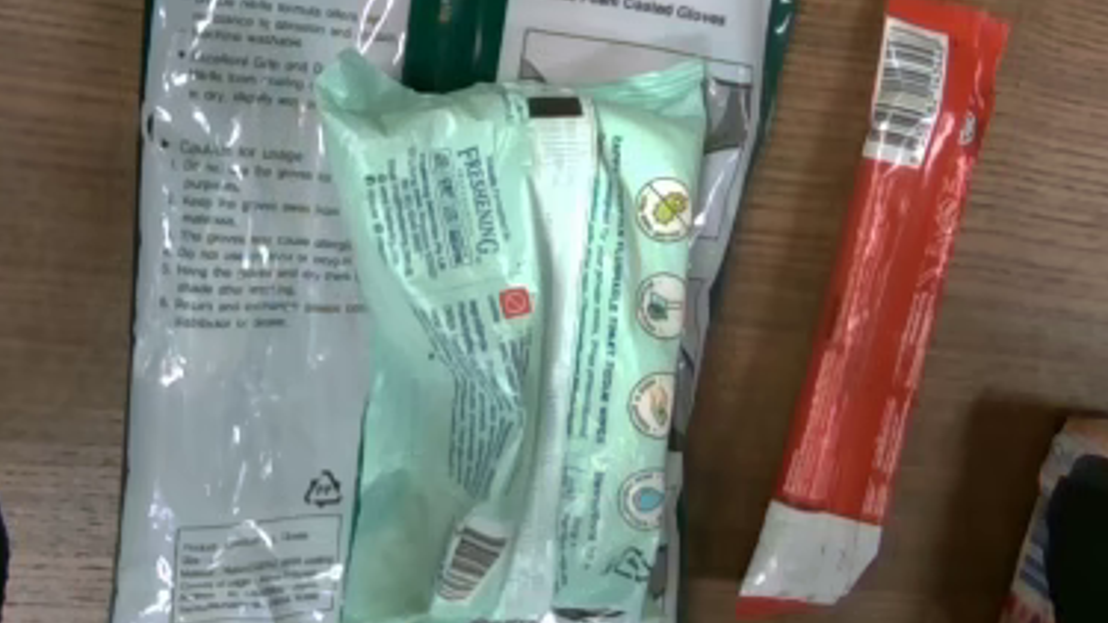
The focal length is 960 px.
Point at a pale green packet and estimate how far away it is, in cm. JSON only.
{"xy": [497, 175], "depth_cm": 17.9}
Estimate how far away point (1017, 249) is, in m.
0.237
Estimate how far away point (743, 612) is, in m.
0.231
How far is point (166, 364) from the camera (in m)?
0.195
